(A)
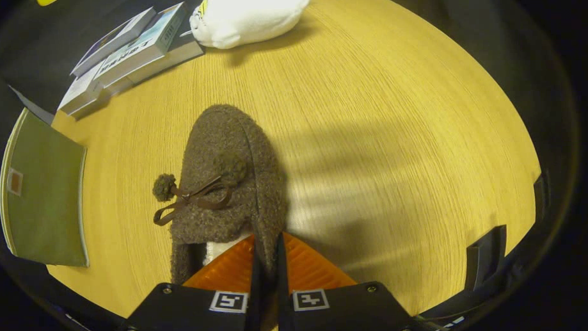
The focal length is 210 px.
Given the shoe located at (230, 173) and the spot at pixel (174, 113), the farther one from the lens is the spot at pixel (174, 113).
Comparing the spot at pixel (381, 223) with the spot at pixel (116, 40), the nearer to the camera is the spot at pixel (381, 223).
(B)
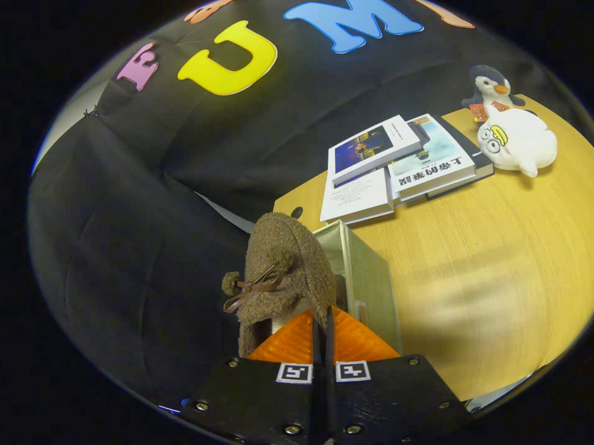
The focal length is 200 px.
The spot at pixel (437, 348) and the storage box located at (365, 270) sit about 205 millimeters from each other.
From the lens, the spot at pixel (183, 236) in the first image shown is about 128 millimeters away.
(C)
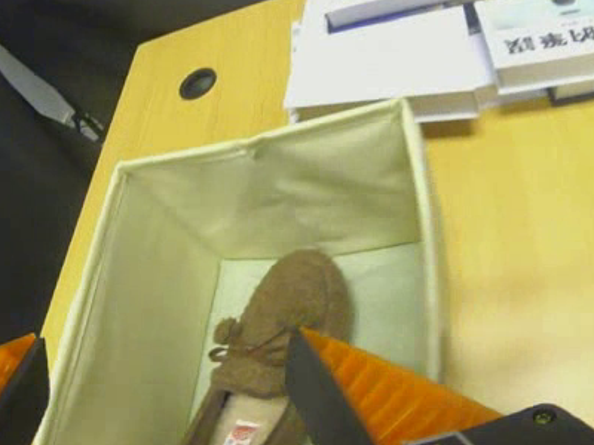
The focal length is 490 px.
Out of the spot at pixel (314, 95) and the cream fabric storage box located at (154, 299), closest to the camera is the cream fabric storage box located at (154, 299).
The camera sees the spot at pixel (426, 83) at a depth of 353 millimeters.
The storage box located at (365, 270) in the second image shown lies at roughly 245 millimeters from the camera.
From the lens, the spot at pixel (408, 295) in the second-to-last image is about 290 millimeters away.
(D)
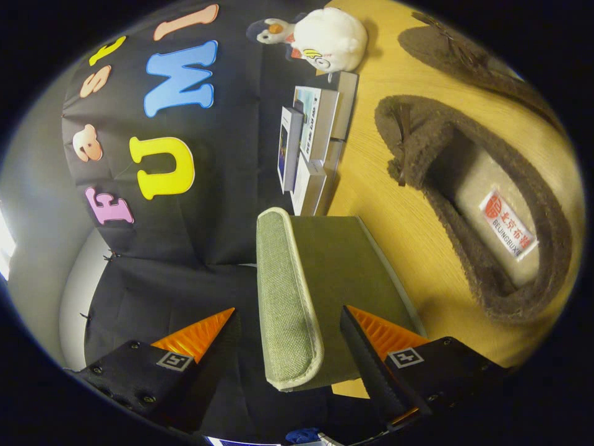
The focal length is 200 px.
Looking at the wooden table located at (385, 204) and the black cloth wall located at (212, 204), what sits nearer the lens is the wooden table.
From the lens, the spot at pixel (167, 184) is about 750 millimeters away.
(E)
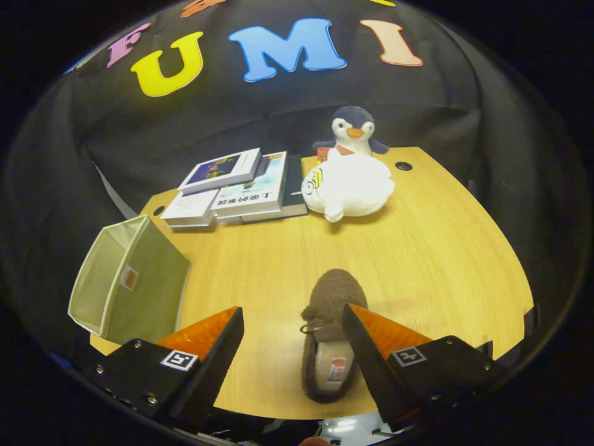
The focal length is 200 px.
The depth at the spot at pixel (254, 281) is 357 millimeters.
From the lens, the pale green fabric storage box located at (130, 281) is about 225 millimeters away.
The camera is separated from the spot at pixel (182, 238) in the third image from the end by 359 millimeters.
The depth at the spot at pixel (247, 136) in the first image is 166 millimeters.
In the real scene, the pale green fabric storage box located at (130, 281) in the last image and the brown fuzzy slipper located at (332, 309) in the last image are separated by 309 millimeters, point to point.
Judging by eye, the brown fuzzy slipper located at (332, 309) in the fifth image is 227 millimeters from the camera.
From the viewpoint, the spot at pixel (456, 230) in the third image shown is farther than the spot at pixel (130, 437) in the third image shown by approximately 83 millimeters.
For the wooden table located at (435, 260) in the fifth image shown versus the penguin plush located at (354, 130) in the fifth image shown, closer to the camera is the wooden table.
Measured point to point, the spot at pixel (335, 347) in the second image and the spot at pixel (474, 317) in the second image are 273 millimeters apart.
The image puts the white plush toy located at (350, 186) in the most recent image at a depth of 370 millimeters.
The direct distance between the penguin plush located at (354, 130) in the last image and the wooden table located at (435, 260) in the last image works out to 353 millimeters.
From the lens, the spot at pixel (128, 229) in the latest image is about 320 millimeters away.
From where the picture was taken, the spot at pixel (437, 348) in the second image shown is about 199 millimeters away.
